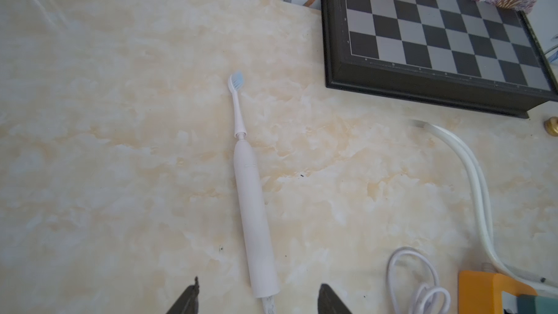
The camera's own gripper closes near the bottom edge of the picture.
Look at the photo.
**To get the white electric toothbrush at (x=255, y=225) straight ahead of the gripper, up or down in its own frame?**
down

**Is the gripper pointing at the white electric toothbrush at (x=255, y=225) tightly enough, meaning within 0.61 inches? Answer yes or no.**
no

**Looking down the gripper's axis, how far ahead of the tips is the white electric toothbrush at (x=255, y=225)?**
0.088 metres

